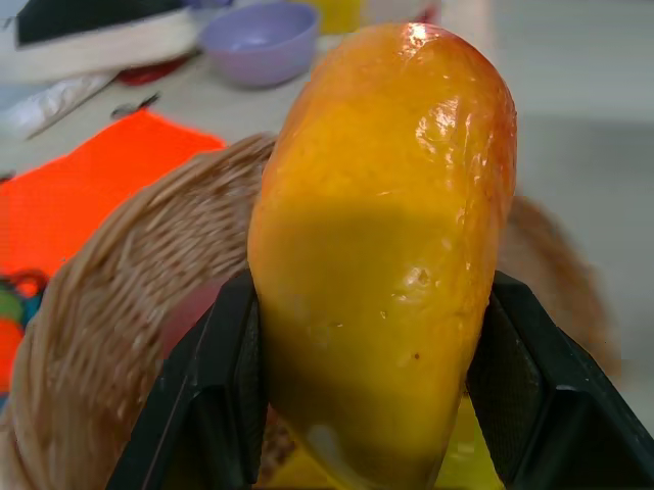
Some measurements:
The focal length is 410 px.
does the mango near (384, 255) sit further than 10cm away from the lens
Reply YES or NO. NO
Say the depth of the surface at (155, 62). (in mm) 464
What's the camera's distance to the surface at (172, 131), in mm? 391
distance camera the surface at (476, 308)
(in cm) 7.0
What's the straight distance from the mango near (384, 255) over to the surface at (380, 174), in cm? 1.4
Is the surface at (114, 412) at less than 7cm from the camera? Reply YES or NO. NO
